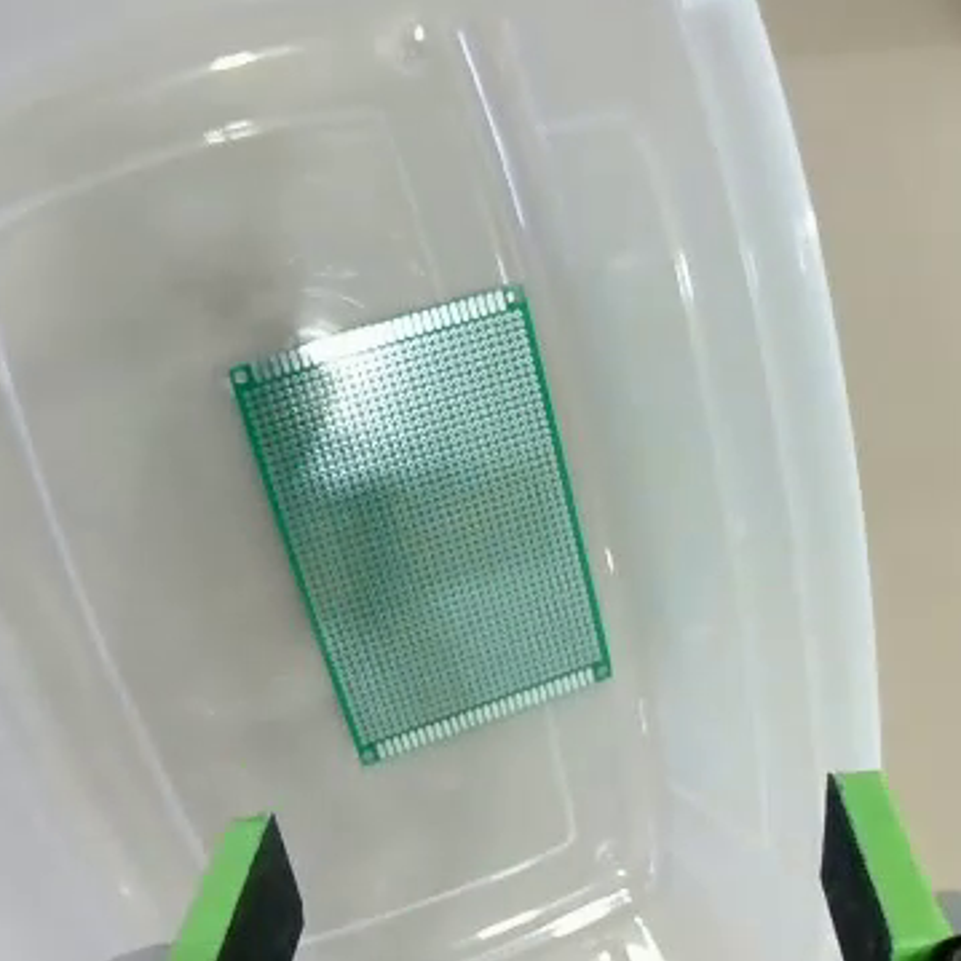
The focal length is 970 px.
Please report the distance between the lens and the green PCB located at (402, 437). About 26.0 cm from the camera.
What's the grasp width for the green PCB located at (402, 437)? 8.1 cm or so.
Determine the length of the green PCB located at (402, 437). Approximately 12.1 cm.
